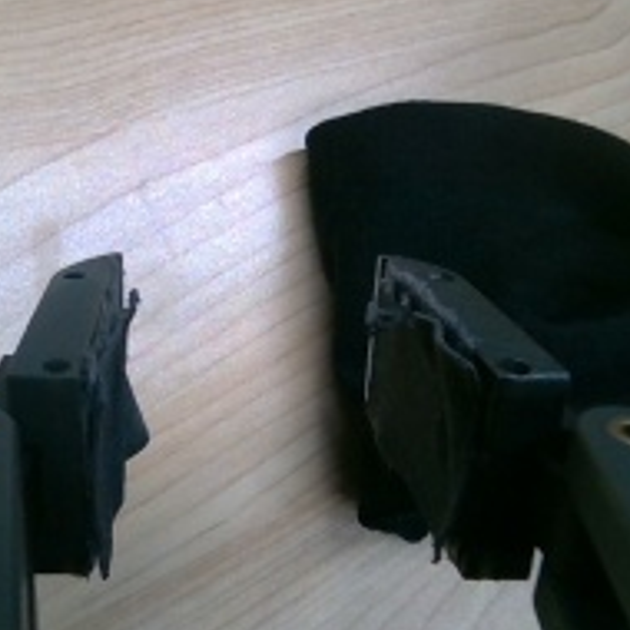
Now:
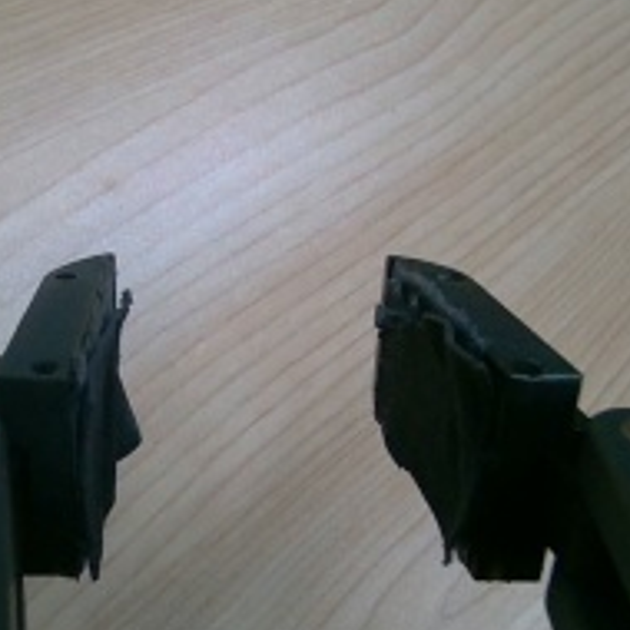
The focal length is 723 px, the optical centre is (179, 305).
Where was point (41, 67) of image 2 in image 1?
[295, 15]
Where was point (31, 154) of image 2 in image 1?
[280, 89]
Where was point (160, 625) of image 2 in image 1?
[345, 524]
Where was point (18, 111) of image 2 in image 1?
[272, 49]
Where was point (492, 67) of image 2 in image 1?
out of view
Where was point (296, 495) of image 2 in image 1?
hidden
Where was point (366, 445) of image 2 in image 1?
hidden
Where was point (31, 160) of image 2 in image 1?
[279, 95]
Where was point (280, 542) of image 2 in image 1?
hidden
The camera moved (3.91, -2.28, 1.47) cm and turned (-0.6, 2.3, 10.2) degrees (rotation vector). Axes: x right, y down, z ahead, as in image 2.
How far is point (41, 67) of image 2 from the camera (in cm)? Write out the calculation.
Same point in image 1: (295, 15)
Lens distortion: small
Without the rotation = (295, 15) rotated by (0.6, -2.3, -10.2) degrees = (212, -6)
Disparity in x = 212 - 41 = 171 px
Pixels from centre = 212 - 179 = 33 px
Depth = (focal length × move right - pixels from centre × move ahead) / disparity = (723 × 3.91 - 33 × 1.47) / 171 = (2826.93 - 48.51) / 171 = 2778.42 / 171 = 16.2 cm
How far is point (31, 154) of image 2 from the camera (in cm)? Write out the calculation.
Same point in image 1: (280, 89)
Lens distortion: small
Without the rotation = (280, 89) rotated by (0.6, -2.3, -10.2) degrees = (211, 70)
Disparity in x = 211 - 31 = 180 px
Pixels from centre = 211 - 179 = 32 px
Depth = (focal length × move right - pixels from centre × move ahead) / disparity = (723 × 3.91 - 32 × 1.47) / 180 = (2826.93 - 47.04) / 180 = 2779.89 / 180 = 15.4 cm
